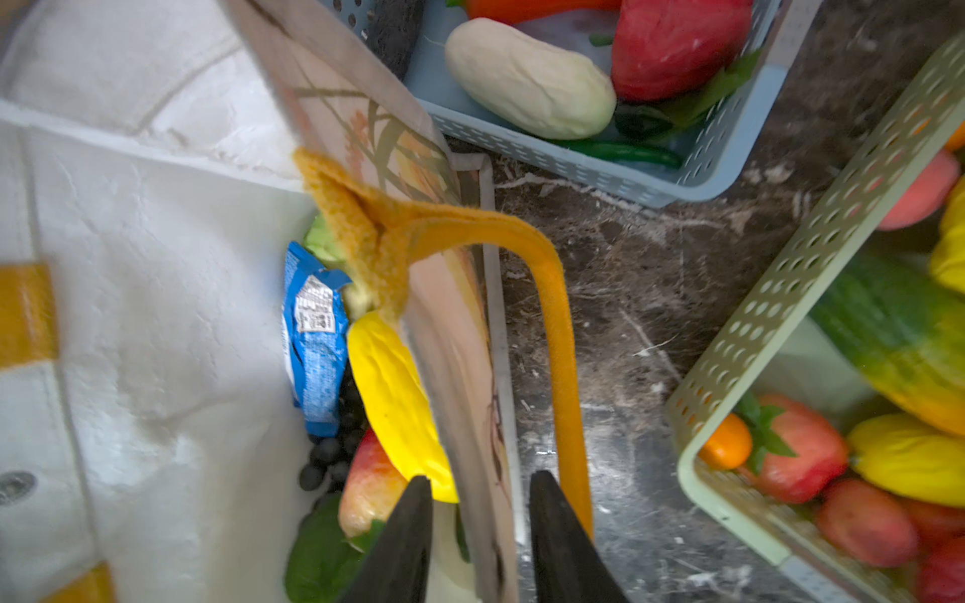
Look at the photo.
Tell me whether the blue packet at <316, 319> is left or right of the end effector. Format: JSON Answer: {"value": "left"}
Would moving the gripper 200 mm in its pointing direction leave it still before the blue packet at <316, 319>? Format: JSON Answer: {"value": false}
